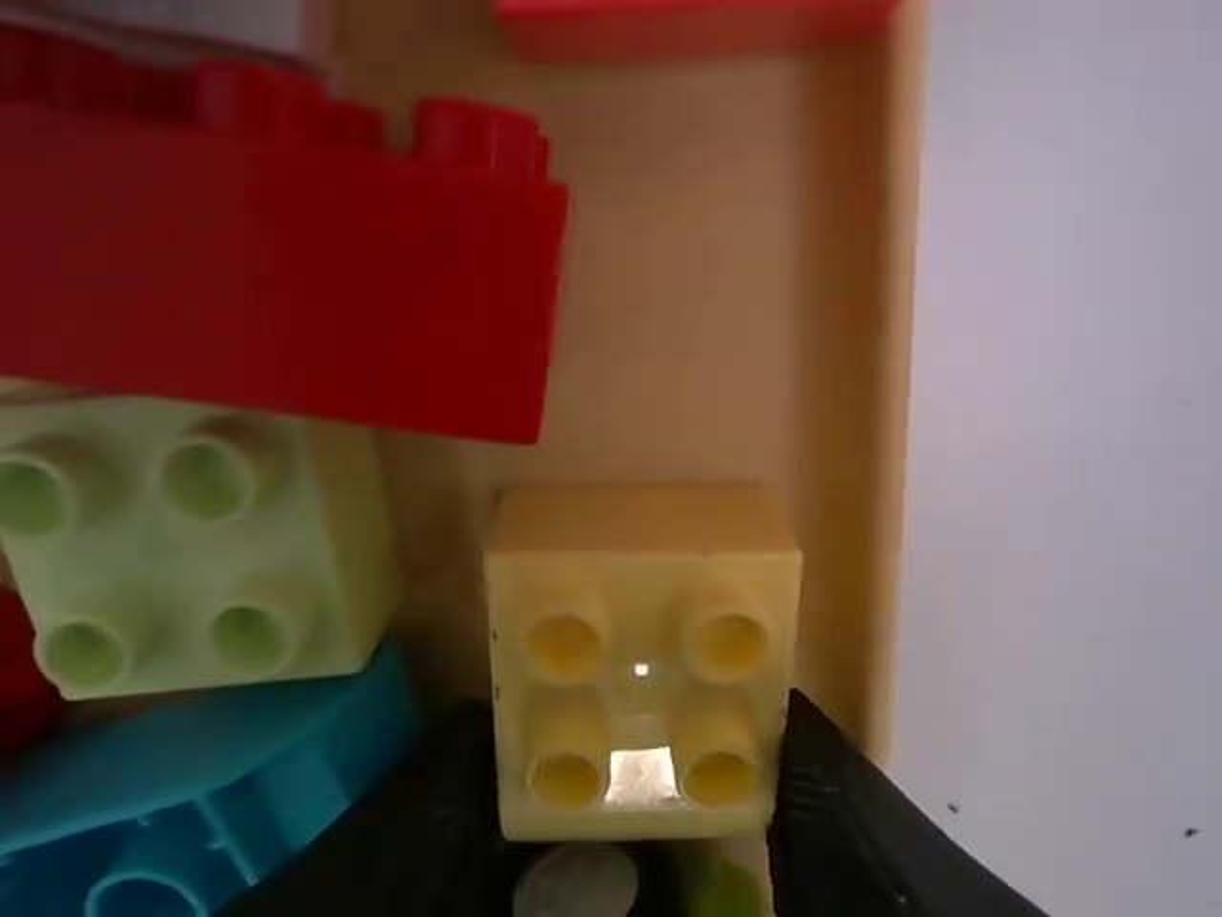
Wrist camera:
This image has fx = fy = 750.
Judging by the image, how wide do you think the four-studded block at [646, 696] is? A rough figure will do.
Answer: around 31 millimeters
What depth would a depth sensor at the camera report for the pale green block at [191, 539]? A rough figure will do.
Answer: around 72 millimeters
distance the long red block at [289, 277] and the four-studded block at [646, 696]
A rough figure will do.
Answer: around 52 millimeters
